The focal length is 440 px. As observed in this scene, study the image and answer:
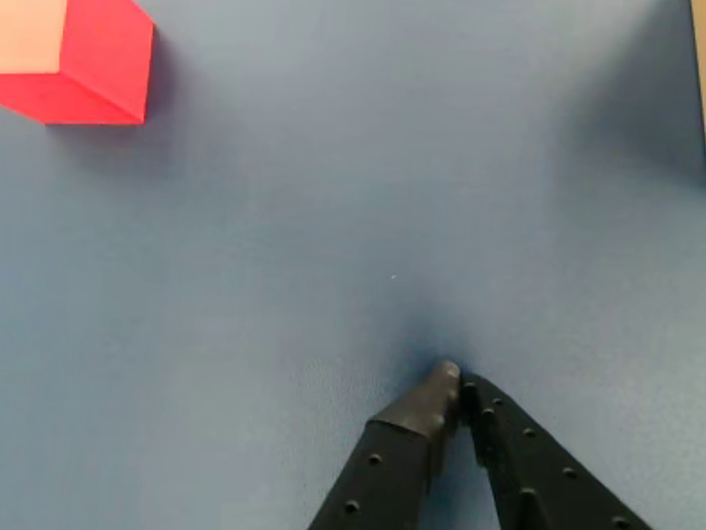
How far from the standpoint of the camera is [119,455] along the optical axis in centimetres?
16.5

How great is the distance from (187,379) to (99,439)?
3.8 cm

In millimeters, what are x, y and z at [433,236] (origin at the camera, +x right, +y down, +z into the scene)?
(29, -10, 154)

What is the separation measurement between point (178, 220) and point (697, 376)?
7.36 inches

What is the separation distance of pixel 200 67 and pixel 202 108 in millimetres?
16

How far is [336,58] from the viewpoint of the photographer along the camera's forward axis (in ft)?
0.529

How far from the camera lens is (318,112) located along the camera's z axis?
161 millimetres

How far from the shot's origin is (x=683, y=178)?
0.473 feet

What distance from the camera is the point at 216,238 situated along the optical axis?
0.164m

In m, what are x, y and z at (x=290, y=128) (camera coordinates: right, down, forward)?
(-0.023, -0.050, 0.162)

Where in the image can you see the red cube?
[44,33]

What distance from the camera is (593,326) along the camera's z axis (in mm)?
146

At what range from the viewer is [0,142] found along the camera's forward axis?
0.579 ft

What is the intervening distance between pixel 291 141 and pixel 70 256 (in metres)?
0.093

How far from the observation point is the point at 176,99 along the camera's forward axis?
0.551 ft
